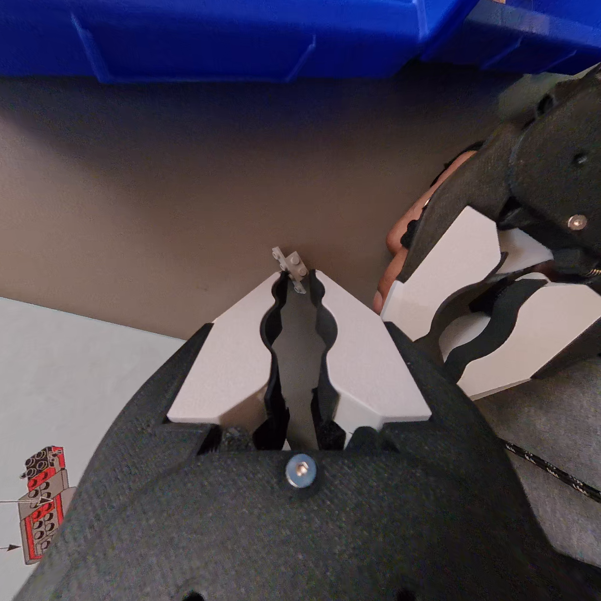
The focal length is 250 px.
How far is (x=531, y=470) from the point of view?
0.563 feet

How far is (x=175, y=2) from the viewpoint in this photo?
7.6cm

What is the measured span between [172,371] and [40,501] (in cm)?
11.0

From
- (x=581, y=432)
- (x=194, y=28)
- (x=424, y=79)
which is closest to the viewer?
(x=194, y=28)

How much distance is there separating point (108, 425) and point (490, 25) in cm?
28.7

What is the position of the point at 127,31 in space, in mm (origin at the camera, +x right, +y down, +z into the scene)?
(-52, -82, 76)

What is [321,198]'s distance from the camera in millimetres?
162

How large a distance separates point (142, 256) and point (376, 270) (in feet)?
0.487

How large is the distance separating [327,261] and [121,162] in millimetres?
120

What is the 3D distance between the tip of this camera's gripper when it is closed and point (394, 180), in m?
0.106

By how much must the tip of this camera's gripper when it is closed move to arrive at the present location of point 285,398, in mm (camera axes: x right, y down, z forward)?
(-10, 80, 12)

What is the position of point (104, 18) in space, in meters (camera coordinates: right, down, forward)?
(-0.055, -0.080, 0.071)

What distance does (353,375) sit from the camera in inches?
2.94

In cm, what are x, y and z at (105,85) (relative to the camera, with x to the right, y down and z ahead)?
(-8.6, -9.5, 11.1)

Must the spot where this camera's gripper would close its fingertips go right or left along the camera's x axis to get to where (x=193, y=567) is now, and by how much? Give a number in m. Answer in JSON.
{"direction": "left", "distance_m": 0.017}

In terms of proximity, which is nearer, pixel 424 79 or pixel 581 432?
pixel 581 432

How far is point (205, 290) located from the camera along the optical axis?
13.7 centimetres

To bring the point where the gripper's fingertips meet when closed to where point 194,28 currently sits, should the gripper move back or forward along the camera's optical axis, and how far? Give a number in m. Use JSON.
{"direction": "back", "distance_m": 0.071}

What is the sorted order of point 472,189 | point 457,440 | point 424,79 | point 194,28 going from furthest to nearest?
point 424,79
point 472,189
point 194,28
point 457,440

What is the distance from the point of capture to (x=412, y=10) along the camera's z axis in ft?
0.373

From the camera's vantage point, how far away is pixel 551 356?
106 mm

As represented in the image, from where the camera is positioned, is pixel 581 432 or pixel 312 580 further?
pixel 581 432

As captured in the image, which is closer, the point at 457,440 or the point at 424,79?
the point at 457,440

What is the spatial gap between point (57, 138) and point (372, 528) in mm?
168

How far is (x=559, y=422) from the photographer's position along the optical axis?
6.69 inches

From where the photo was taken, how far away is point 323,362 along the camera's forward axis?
0.079 m
